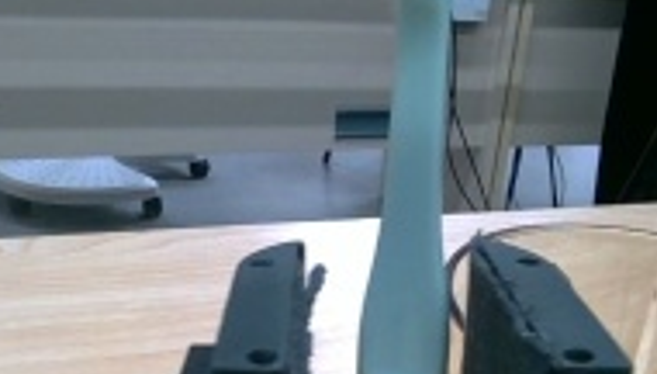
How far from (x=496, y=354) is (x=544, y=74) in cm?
161.3

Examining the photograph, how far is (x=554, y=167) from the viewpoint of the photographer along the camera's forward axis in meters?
1.864

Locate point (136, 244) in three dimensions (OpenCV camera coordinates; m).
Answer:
(-0.101, 0.030, 0.390)

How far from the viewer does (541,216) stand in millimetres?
475

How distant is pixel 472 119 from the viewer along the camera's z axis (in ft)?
5.286

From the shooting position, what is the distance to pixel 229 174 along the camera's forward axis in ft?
7.610

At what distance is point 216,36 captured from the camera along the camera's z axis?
1.409 metres

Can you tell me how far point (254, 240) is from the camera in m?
0.404

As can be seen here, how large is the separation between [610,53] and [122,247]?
1479 millimetres

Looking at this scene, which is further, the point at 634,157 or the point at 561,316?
the point at 634,157

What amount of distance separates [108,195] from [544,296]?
1.902 meters

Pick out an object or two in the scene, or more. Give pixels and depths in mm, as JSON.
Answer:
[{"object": "pale toothbrush", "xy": [406, 195], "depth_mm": 85}]

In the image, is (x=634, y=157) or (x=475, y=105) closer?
(x=634, y=157)

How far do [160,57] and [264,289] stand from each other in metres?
1.360

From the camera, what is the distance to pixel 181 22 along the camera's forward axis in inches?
54.46

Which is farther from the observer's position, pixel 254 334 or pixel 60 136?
pixel 60 136

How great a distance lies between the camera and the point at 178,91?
1424 millimetres

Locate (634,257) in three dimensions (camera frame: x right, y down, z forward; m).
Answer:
(0.067, 0.016, 0.166)
